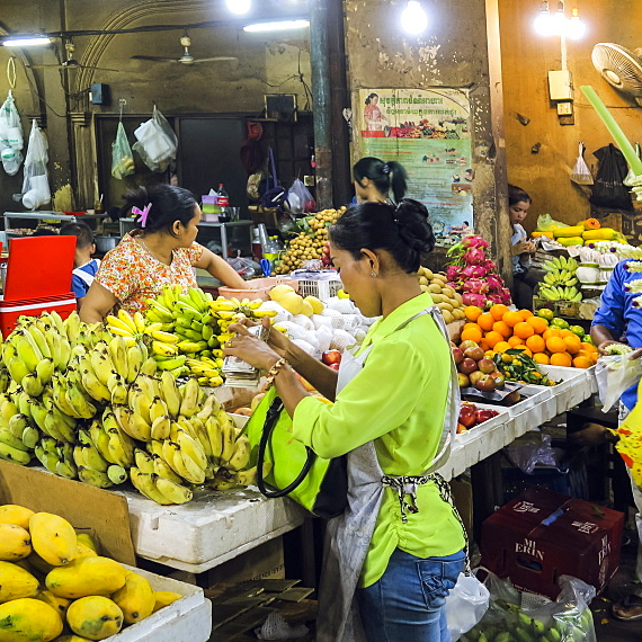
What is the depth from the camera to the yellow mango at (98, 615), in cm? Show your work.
Edges: (66, 618), (123, 618)
Physical size across the view ≈ 13.0 cm
Apparent size = 123 - 66 = 57 px
Focal length ≈ 950 px
Distance = focal length * physical size / apparent size = 950 * 13.0 / 57 = 216.7 cm
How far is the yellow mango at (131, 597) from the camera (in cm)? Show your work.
Edges: (126, 570), (149, 615)
Physical size across the view ≈ 12.0 cm
Apparent size = sqrt((149 - 126)^2 + (615 - 570)^2) = 51 px
Distance = focal length * physical size / apparent size = 950 * 12.0 / 51 = 223.5 cm
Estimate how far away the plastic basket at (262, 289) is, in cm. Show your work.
Edges: (221, 296), (296, 280)
Physical size across the view ≈ 38.5 cm
Apparent size = sqrt((296 - 221)^2 + (296 - 280)^2) = 77 px
Distance = focal length * physical size / apparent size = 950 * 38.5 / 77 = 475.0 cm
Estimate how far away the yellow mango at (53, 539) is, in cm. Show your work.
Edges: (54, 514), (54, 566)
Physical size across the view ≈ 12.3 cm
Apparent size = 566 - 514 = 52 px
Distance = focal length * physical size / apparent size = 950 * 12.3 / 52 = 224.7 cm
